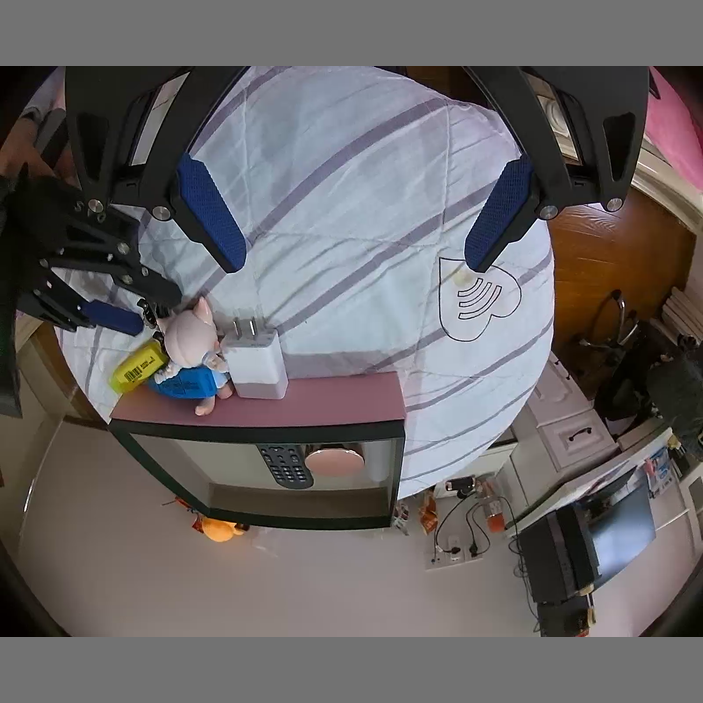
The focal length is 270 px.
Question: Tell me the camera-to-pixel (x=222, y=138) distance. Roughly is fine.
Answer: Maybe 10 cm.

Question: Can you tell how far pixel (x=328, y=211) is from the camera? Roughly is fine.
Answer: The depth is 13 cm.

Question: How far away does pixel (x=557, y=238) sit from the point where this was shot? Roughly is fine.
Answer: Close to 79 cm.

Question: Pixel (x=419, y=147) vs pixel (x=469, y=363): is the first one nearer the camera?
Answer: yes

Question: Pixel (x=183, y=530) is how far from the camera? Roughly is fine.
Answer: Looks like 94 cm.

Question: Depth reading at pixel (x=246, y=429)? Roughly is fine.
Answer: About 18 cm from the camera.

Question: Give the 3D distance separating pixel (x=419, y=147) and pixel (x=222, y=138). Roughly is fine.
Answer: It comes to 11 cm.

